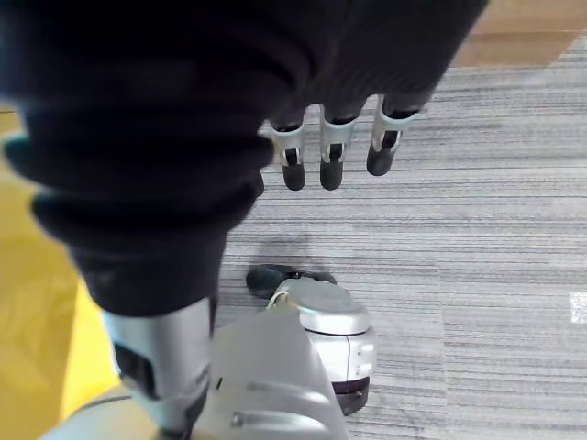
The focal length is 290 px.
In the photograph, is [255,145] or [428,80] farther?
[428,80]

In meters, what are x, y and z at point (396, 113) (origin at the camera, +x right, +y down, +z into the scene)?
(0.050, -0.051, 0.123)

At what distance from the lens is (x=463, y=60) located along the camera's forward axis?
2.007 ft

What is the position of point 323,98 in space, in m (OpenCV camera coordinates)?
(0.014, -0.043, 0.091)

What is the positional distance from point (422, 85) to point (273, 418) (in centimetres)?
12.9

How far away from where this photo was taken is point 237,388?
130mm

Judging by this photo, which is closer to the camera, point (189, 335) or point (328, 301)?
point (189, 335)

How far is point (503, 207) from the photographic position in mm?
591

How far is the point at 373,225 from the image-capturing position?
0.61m

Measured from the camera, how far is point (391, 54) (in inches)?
2.92

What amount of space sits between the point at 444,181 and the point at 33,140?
2.275 feet

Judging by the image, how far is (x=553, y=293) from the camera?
0.56m

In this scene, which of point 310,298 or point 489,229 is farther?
point 489,229

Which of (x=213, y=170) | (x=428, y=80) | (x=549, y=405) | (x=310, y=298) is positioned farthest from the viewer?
(x=549, y=405)

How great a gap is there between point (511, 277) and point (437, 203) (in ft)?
0.65

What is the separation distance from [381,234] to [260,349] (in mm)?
500

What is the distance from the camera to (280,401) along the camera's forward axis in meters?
0.12

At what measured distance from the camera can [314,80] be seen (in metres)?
0.08

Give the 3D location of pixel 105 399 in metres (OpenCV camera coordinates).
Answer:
(-0.057, 0.054, 0.094)

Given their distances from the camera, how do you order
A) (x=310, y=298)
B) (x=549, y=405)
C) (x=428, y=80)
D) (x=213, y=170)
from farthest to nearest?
(x=549, y=405) > (x=310, y=298) > (x=428, y=80) > (x=213, y=170)

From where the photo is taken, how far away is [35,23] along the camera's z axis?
0.133ft

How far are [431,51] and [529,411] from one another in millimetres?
726

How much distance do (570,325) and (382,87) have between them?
2.377 feet
